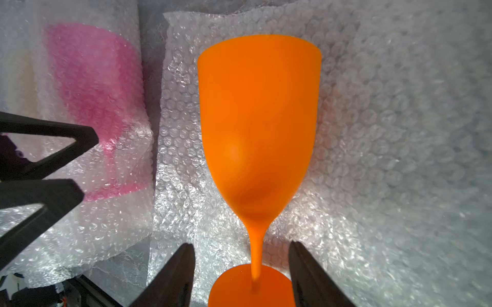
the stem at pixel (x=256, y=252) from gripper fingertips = 2 cm
